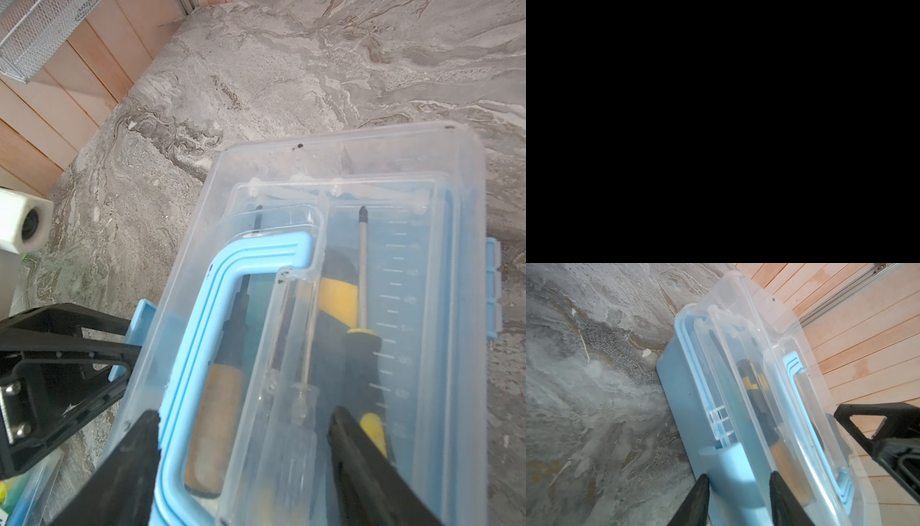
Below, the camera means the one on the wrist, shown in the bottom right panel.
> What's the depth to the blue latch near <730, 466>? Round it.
The estimated depth of the blue latch near <730, 466> from the camera is 9 centimetres.
